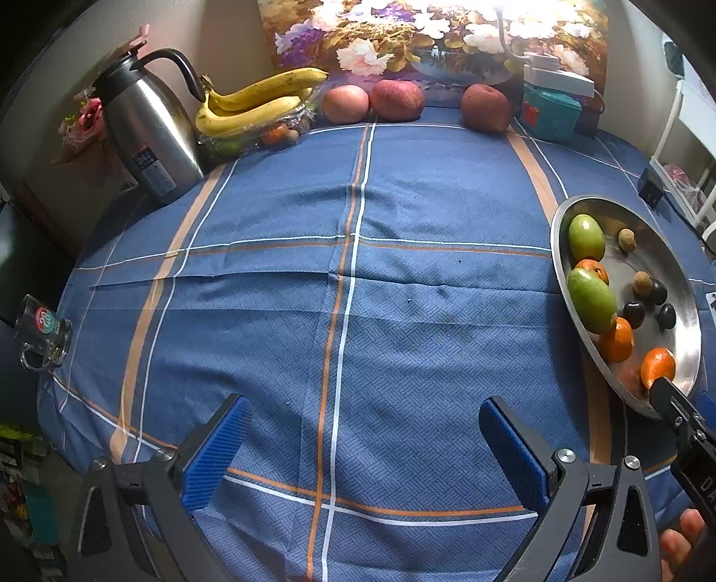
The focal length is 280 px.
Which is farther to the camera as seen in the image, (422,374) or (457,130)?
(457,130)

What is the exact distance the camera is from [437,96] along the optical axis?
0.330 meters

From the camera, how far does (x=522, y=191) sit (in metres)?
0.235

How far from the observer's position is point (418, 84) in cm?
31.8

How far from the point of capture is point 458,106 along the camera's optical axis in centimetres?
33.7

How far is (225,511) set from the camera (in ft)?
0.484

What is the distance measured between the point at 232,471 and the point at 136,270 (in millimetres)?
296

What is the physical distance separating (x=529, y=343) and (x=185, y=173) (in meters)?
0.477

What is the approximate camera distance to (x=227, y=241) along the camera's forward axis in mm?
260

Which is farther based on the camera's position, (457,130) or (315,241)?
(457,130)

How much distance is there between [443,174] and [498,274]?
0.132 metres

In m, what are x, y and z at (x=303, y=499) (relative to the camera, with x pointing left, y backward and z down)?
(0.039, -0.149, 0.122)

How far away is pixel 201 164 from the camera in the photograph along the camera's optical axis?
0.329 m

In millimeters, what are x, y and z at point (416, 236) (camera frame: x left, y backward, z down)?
(-47, -230, -69)

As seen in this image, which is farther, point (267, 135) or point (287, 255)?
point (267, 135)

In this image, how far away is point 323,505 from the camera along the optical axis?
0.147m

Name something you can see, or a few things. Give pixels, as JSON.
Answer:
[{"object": "glass mug", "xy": [43, 331]}, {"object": "steel kettle", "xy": [148, 130]}]

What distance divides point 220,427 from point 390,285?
0.529 feet
